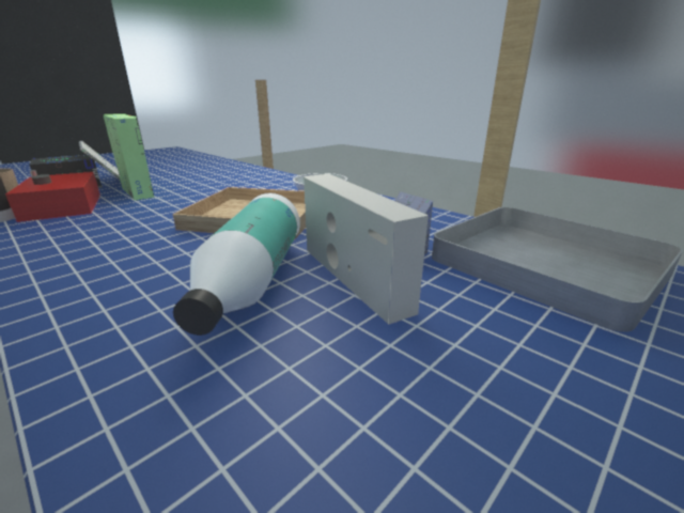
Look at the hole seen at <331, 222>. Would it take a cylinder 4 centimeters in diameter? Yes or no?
No

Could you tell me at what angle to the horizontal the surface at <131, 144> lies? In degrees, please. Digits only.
90

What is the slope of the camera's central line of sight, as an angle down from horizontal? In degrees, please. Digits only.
25

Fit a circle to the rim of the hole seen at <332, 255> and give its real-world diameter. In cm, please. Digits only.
3

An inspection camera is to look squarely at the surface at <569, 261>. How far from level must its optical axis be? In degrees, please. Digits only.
90

